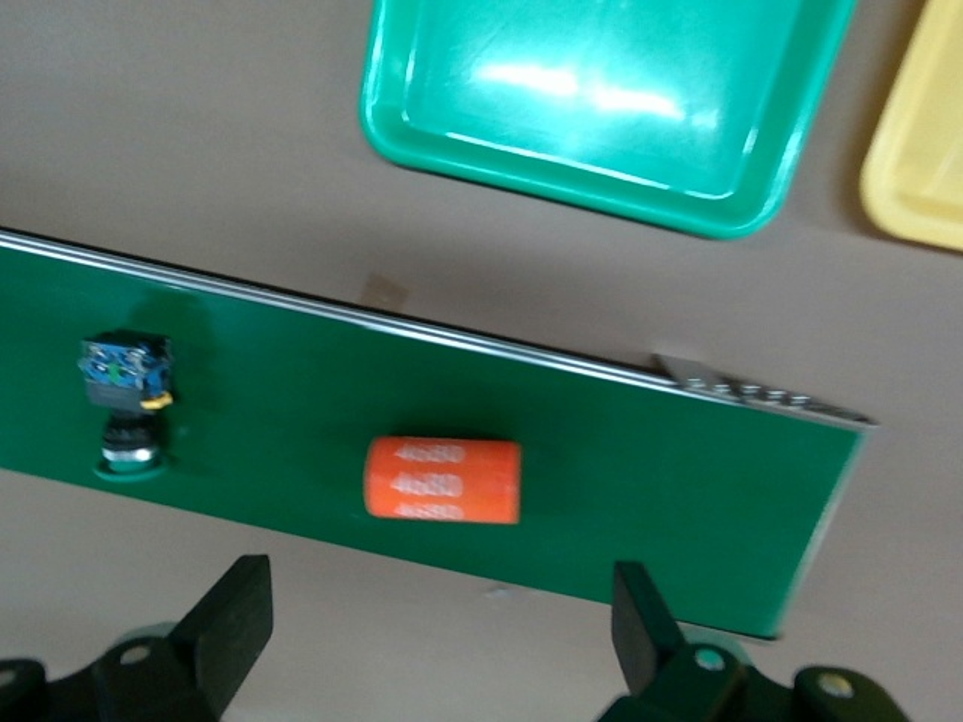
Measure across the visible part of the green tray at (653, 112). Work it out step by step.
Real size ≈ 25.4 cm
Edges: (361, 118), (811, 118)
Apparent size = 811 - 361 = 450 px
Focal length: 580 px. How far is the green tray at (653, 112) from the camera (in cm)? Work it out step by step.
Depth = focal length · real size / apparent size = 580 · 25.4 / 450 = 32.7 cm
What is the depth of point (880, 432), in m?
0.395
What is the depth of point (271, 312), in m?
0.328
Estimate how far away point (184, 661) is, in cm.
11.2
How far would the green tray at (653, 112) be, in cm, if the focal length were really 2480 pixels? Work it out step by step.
Depth = focal length · real size / apparent size = 2480 · 25.4 / 450 = 140.0 cm
